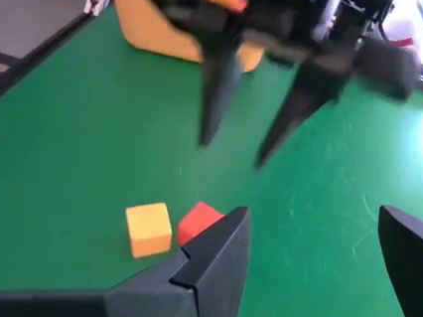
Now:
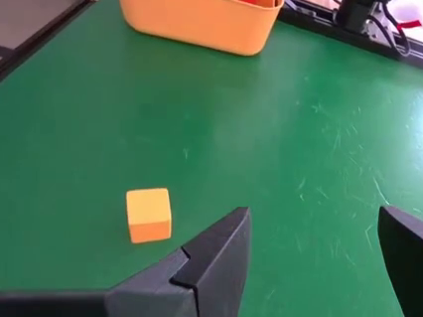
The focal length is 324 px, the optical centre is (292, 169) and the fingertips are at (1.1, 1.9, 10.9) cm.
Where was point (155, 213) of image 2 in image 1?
[156, 226]
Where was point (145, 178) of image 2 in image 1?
[142, 195]
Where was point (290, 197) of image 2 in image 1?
[280, 213]
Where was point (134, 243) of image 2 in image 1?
[135, 258]
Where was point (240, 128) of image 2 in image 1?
[234, 145]
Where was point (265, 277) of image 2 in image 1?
[255, 290]
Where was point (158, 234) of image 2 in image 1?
[158, 247]
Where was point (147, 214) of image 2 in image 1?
[146, 229]
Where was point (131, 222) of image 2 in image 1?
[133, 236]
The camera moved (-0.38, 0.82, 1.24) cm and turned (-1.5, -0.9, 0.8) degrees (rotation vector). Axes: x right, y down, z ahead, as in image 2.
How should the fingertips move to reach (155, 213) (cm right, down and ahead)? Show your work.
Same point in image 1: (156, 226)
Lens distortion: small
Corrected for the turn = (156, 226) rotated by (1.5, 0.9, -0.8) degrees = (163, 219)
Parallax in x = 163 - 155 = 8 px, too small to triangulate
Depth by eye ≈ 23.6 cm
Right of the camera = (x - centre x) · depth / focal length = (155 - 292) · 23.6 / 324 = -10.0 cm
Down from the camera = (y - centre y) · depth / focal length = (213 - 169) · 23.6 / 324 = 3.2 cm
Offset = (right, down, depth) - fingertips = (-10.0, 3.2, 23.6) - (1.1, 1.9, 10.9) = (-11.1, 1.3, 12.7) cm
Between the fingers? no
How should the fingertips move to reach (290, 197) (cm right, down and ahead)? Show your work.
Same point in image 1: (280, 213)
Lens distortion: small
Corrected for the turn = (280, 213) rotated by (1.5, 0.9, -0.8) degrees = (286, 204)
Parallax in y = 204 - 197 = 7 px, too small to triangulate
Depth by eye ≈ 31.8 cm
Right of the camera = (x - centre x) · depth / focal length = (290 - 292) · 31.8 / 324 = -0.2 cm
Down from the camera = (y - centre y) · depth / focal length = (197 - 169) · 31.8 / 324 = 2.7 cm
Offset = (right, down, depth) - fingertips = (-0.2, 2.7, 31.8) - (1.1, 1.9, 10.9) = (-1.3, 0.8, 20.9) cm
Between the fingers? no
